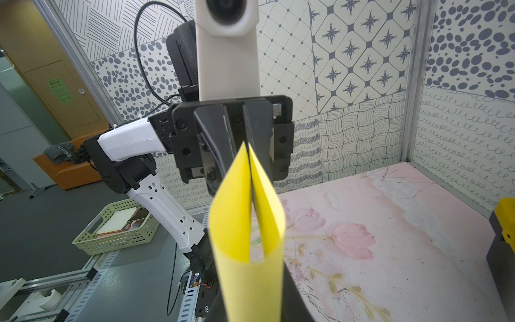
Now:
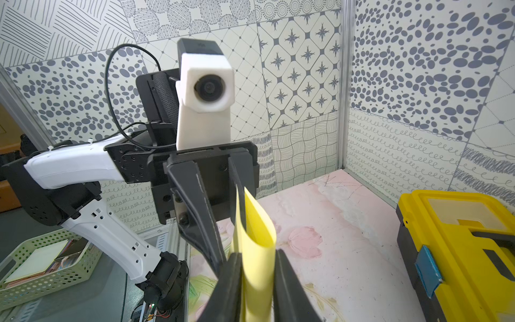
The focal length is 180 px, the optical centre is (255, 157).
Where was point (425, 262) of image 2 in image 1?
out of view
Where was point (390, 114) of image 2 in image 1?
[490, 90]
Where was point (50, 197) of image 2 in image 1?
[117, 168]
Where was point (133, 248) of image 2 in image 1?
[181, 221]
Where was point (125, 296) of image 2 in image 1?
[175, 261]
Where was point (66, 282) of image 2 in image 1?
[135, 241]
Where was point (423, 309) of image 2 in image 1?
out of view
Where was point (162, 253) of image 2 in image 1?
[205, 230]
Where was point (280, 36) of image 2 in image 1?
[335, 2]
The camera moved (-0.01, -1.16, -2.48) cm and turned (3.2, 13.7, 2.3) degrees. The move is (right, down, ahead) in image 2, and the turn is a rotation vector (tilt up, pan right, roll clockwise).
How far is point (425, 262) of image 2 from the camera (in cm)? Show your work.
Match in image 1: out of view, so can't triangulate
Estimated depth ≈ 34.4 cm
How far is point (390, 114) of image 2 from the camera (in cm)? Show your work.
Match in image 1: (490, 90)
Lens distortion: small
Without the rotation = (490, 90) rotated by (-3.2, -13.7, -2.3) degrees = (396, 108)
Disparity in x = 396 - 390 = 6 px, too small to triangulate
Estimated depth ≈ 58.7 cm
